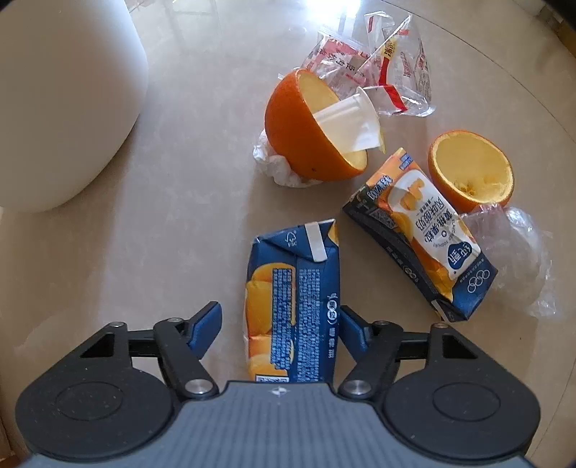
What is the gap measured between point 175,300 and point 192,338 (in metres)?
0.092

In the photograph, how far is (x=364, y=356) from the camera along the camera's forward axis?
0.072 m

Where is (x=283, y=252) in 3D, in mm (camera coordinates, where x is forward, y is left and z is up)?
(132, 4, -1)

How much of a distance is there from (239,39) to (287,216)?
20.0cm

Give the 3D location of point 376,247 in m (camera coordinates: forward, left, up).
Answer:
(0.181, -0.060, 0.002)

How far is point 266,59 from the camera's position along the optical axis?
0.669ft

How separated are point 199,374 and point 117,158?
20.7 cm

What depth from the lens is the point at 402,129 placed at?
0.652 ft

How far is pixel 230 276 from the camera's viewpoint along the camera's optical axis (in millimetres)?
177

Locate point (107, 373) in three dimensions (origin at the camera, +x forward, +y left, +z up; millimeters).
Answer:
(54, 49, -33)

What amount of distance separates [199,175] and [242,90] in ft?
0.285

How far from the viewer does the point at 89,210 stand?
177mm

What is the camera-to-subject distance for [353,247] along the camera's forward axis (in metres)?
0.181

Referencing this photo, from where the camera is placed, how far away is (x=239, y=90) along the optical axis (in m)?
0.198

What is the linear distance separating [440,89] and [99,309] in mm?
378

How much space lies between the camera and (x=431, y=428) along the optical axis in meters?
0.041

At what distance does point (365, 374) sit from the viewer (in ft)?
0.209

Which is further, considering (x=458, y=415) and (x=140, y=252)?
(x=140, y=252)

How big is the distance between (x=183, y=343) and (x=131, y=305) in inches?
4.86

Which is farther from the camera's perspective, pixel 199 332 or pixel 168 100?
pixel 168 100

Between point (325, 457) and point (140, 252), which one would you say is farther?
point (140, 252)

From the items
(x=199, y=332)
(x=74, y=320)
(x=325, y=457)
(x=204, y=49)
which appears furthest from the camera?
(x=204, y=49)

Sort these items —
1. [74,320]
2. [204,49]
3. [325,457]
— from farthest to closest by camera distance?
[204,49], [74,320], [325,457]
